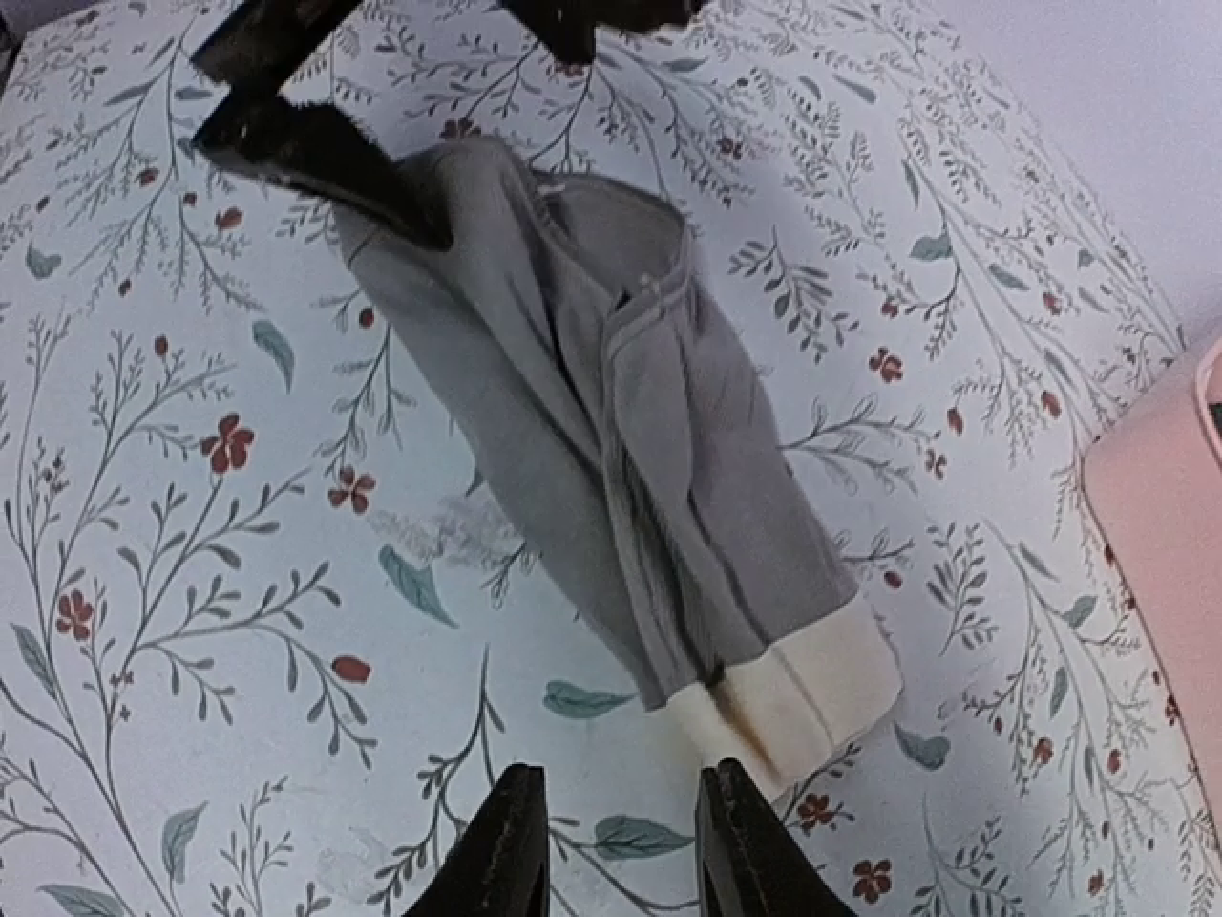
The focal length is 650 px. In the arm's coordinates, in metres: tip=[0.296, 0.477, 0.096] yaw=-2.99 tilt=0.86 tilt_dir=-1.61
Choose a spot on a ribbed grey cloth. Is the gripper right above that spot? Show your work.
Ribbed grey cloth: at (604, 396)
Where the gripper would land: (556, 756)
Error right in the picture ~ 0.007 m
Error up in the picture ~ 0.094 m
Picture right, in the arm's axes = (cos(yaw), sin(yaw)) = (cos(-2.99), sin(-2.99)) = (-0.989, -0.151)
Picture up, in the arm's axes = (-sin(yaw), cos(yaw)) = (0.151, -0.989)
Move = error right * picture right + error up * picture up = 0.007 * (-0.989, -0.151) + 0.094 * (0.151, -0.989) = (0.007, -0.094) m
Goal = tip + move = (0.296, 0.477) + (0.007, -0.094) = (0.303, 0.383) m
Distance to move = sqrt(0.007**2 + (-0.094)**2) = 0.094 m
Lined up (within 0.02 m)? 0.094 >= 0.02, so no
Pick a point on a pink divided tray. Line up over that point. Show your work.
Pink divided tray: at (1156, 469)
Where the gripper would land: (556, 756)
Error right in the picture ~ 0.241 m
Error up in the picture ~ 0.084 m
Picture right, in the arm's axes = (cos(yaw), sin(yaw)) = (cos(-2.99), sin(-2.99)) = (-0.989, -0.151)
Picture up, in the arm's axes = (-sin(yaw), cos(yaw)) = (0.151, -0.989)
Move = error right * picture right + error up * picture up = 0.241 * (-0.989, -0.151) + 0.084 * (0.151, -0.989) = (-0.226, -0.119) m
Goal = tip + move = (0.296, 0.477) + (-0.226, -0.119) = (0.070, 0.358) m
Distance to move = sqrt((-0.226)**2 + (-0.119)**2) = 0.255 m
Lined up before the move (within 0.02 m)? 0.255 >= 0.02, so no
